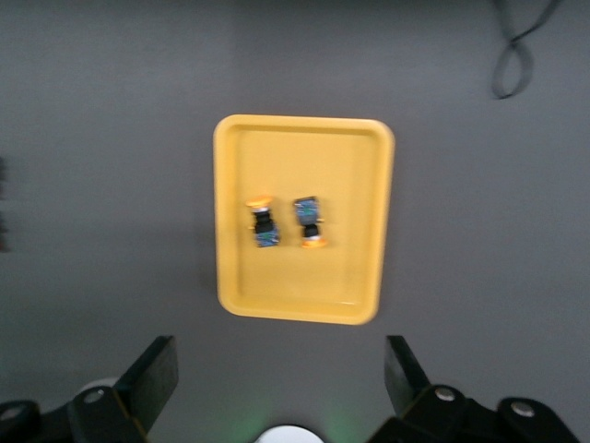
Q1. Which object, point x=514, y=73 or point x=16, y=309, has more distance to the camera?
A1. Point x=16, y=309.

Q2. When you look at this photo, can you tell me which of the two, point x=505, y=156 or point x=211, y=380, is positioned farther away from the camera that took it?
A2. Point x=211, y=380.

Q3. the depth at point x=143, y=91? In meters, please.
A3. 0.565 meters.

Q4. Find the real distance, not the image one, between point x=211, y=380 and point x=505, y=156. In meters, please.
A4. 0.652 meters.

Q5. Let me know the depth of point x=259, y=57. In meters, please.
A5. 0.534 meters.

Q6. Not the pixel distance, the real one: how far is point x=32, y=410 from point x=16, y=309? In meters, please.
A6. 0.778 meters.

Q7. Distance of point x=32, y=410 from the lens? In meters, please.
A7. 0.099 meters.

